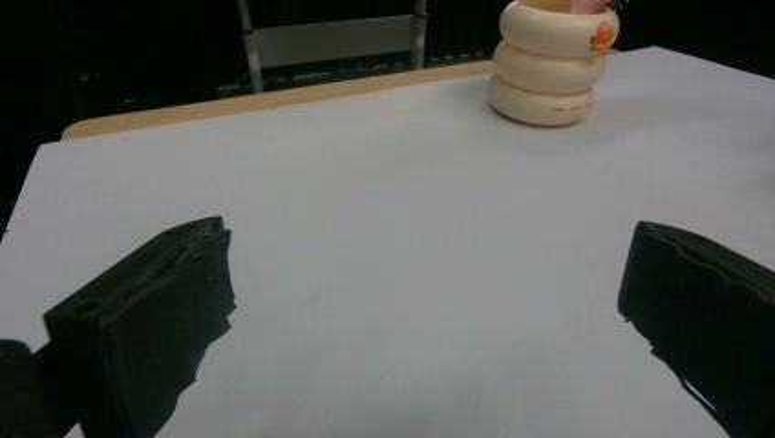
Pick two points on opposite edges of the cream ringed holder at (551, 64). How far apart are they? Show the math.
True size: about 9.8 cm
Edge pixels: (496, 50), (604, 68)
Size in the image = sqrt((604 - 496)^2 + (68 - 50)^2) = 109 px
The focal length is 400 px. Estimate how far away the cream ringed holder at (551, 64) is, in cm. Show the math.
Distance = focal length * true size / size in the image = 400 * 9.8 / 109 = 36.0 cm
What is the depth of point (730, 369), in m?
0.065
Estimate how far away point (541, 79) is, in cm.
35.4
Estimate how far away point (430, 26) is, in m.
2.058
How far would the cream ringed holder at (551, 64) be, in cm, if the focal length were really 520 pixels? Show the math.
Distance = focal length * true size / size in the image = 520 * 9.8 / 109 = 46.8 cm
